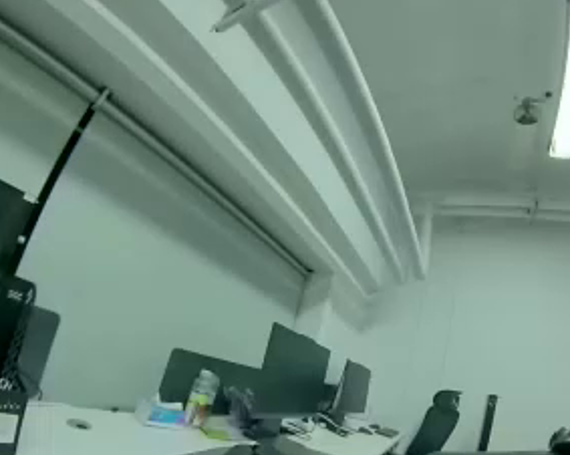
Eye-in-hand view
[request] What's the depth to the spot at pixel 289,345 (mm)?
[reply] 1013
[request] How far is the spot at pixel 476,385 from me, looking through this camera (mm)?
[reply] 2114
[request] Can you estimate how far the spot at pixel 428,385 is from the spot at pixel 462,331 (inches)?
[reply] 22.5
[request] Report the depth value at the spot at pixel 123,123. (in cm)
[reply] 107.4
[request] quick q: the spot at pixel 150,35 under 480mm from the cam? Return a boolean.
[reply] false
